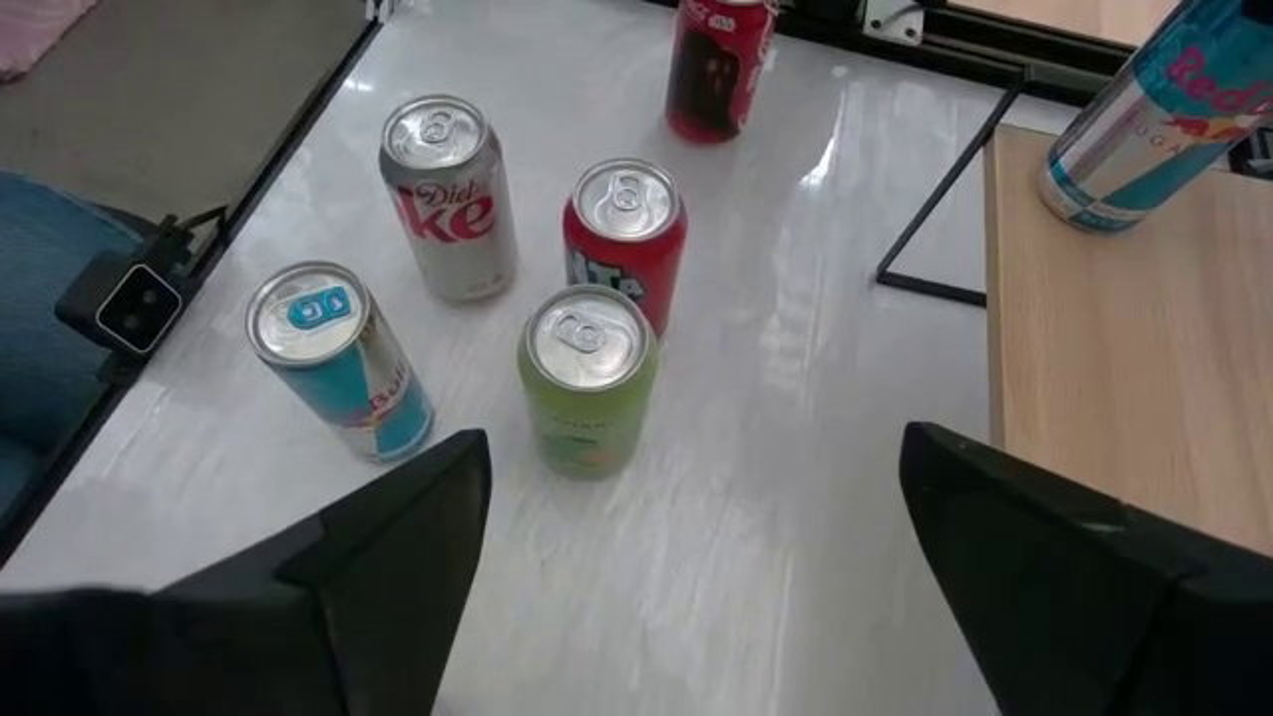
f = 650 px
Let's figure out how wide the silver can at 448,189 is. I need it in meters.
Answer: 0.062 m.
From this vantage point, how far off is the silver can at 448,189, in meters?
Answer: 0.336 m.
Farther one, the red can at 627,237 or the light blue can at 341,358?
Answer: The red can.
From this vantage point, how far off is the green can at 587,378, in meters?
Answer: 0.283 m.
